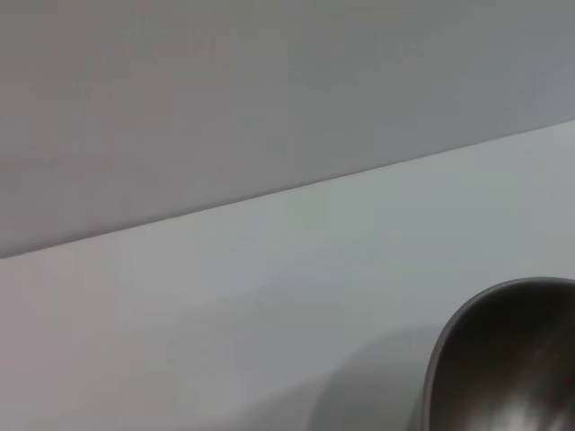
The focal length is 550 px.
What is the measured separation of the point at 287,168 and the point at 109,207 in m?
0.14

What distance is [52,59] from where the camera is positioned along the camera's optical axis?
0.30 m

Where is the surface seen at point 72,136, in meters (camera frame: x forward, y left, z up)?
(0.344, 0.130, 0.051)

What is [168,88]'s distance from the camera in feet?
1.14

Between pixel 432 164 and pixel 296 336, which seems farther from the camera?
pixel 432 164

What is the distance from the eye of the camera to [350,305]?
1.238ft

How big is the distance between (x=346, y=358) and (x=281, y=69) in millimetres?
196

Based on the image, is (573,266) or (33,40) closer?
(33,40)

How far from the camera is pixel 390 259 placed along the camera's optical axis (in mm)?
410

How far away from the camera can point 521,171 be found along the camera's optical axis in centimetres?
49.7

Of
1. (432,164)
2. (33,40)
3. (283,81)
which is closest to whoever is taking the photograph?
(33,40)

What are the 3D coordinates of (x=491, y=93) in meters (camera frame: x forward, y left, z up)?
(0.479, -0.182, 0.108)

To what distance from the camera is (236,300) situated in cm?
37.9

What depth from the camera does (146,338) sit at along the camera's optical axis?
1.161 feet

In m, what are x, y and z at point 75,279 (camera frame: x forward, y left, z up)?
(0.382, 0.143, -0.043)

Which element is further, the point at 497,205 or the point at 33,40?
the point at 497,205

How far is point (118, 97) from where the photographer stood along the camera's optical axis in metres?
0.34

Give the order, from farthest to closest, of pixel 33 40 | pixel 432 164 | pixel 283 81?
pixel 432 164, pixel 283 81, pixel 33 40

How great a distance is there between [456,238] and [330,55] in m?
0.17

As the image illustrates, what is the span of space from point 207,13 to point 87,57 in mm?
73

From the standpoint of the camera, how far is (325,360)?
1.139ft

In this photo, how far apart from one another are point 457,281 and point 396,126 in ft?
0.47

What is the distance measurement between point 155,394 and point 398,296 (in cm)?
17.3
